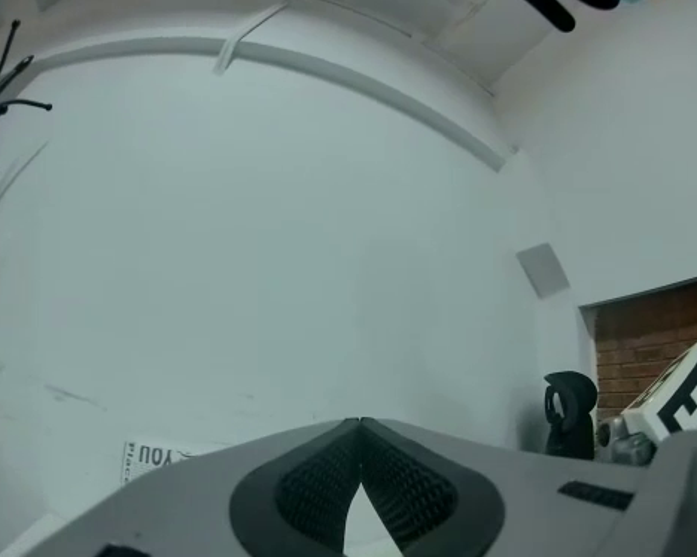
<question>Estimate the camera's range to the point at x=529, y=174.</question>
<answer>Roughly 85.7 cm</answer>
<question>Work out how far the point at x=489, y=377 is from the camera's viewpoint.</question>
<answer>Roughly 55.8 cm</answer>
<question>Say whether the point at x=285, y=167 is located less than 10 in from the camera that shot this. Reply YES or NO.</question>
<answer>NO</answer>
